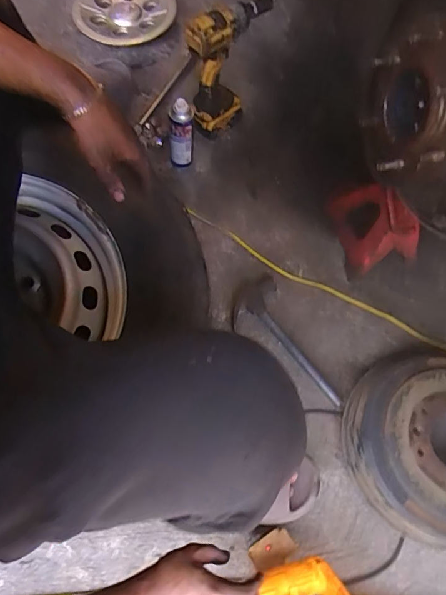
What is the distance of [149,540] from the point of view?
668 millimetres

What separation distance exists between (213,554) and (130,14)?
1.21 m

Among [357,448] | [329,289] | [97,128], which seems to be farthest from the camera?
[329,289]

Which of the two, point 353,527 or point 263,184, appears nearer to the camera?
point 353,527

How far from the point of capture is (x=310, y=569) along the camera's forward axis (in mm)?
593

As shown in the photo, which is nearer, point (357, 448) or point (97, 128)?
point (97, 128)

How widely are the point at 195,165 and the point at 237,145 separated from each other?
11.4 cm

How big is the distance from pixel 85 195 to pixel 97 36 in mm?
593

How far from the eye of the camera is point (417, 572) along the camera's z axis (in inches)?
26.65

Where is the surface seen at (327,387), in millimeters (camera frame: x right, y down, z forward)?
(200, 173, 784)

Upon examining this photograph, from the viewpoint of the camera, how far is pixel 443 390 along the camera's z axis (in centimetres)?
72.4

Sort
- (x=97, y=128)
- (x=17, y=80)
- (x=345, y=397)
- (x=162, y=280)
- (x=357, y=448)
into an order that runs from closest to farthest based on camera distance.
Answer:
(x=17, y=80) → (x=97, y=128) → (x=162, y=280) → (x=357, y=448) → (x=345, y=397)

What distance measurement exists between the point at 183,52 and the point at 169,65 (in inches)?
2.50

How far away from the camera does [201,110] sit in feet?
2.97

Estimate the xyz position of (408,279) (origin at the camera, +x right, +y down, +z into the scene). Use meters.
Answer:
(0.410, -0.038, 0.923)

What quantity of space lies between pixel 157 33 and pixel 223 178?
47.1 centimetres

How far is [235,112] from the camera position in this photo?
3.136 feet

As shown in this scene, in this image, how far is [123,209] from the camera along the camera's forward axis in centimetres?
63.6

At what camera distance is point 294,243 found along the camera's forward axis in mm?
877

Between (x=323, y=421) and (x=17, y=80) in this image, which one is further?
(x=323, y=421)

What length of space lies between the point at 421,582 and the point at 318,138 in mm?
864

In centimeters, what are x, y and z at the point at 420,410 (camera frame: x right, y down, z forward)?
(33.9, 19.5, 70.6)

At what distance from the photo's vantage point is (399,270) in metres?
0.91
